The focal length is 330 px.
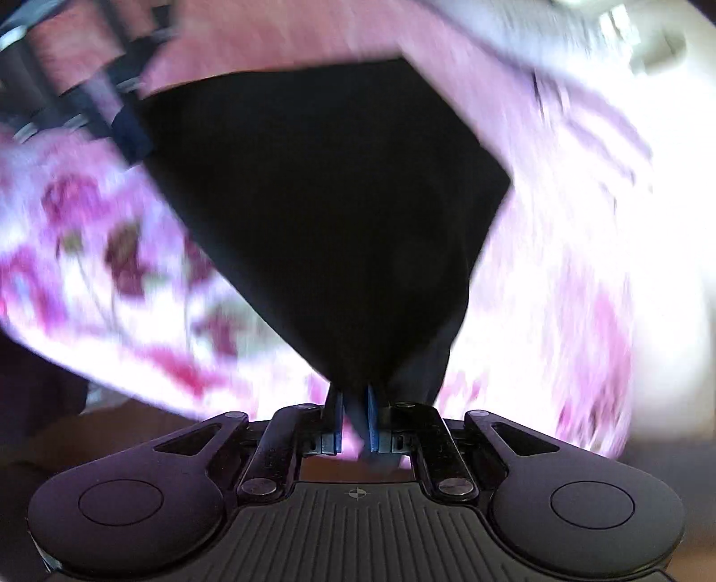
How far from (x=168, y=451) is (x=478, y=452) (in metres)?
0.077

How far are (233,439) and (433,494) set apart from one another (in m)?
0.050

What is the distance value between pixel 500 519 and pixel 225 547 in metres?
0.046

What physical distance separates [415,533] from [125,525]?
49mm

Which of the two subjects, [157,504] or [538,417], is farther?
[538,417]

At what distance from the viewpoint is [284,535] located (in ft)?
0.143

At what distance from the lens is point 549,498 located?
1.83 inches

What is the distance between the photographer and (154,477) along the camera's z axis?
2.05 inches

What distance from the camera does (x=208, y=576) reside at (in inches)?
1.27

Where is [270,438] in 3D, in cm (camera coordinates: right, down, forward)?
(-1.9, 3.2, 7.6)

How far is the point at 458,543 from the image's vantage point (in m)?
0.041

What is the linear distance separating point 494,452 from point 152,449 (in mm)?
80

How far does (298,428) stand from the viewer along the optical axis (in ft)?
0.280

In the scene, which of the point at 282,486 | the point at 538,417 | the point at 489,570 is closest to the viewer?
the point at 489,570

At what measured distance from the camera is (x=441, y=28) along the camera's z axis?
0.459 meters

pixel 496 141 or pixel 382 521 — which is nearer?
pixel 382 521

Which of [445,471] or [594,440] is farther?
[594,440]

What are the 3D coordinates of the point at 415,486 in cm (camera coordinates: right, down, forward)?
(1.3, 3.5, 5.8)

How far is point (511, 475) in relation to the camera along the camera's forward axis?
56mm

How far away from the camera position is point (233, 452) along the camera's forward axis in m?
0.073

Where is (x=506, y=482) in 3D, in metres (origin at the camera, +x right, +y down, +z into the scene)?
(0.031, 0.035, 0.054)

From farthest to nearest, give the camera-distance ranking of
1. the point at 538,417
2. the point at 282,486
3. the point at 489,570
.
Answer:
the point at 538,417
the point at 282,486
the point at 489,570

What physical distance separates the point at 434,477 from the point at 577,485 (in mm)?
31
